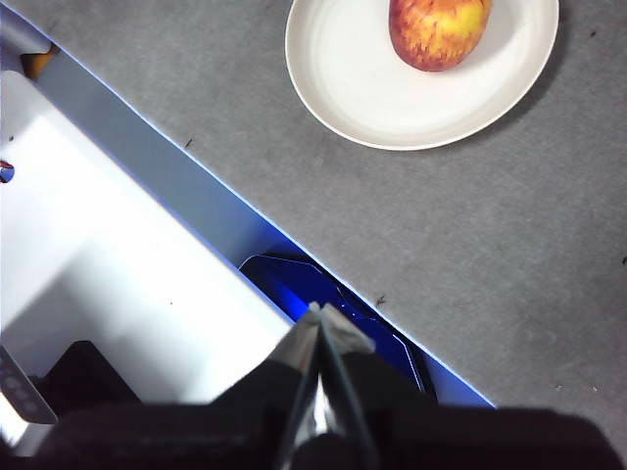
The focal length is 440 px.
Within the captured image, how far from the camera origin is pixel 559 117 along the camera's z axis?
32.3 cm

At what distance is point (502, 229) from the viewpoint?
319 mm

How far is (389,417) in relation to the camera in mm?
62

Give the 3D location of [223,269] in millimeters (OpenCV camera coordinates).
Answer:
(-85, 32, 384)

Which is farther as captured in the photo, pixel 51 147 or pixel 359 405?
pixel 51 147

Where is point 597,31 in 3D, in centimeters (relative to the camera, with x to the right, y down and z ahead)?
(20.3, -14.9, 32.6)

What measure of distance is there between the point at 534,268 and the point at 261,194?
0.218 metres

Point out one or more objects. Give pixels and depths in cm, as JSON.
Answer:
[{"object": "plate", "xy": [392, 89], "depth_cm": 35.8}, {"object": "apple", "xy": [438, 29], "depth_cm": 29.2}]

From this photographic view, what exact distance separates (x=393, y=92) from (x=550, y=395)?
0.249 meters

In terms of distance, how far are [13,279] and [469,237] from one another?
0.430 m

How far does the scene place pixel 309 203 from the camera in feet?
1.190

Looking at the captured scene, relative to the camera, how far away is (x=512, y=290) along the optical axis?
0.311 m

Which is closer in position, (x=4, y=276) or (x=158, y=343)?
(x=158, y=343)

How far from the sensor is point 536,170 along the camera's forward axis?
0.320 meters

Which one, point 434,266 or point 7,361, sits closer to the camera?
point 434,266

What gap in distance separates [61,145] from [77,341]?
201 millimetres

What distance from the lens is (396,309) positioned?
32.9 centimetres

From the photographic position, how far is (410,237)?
33.6cm
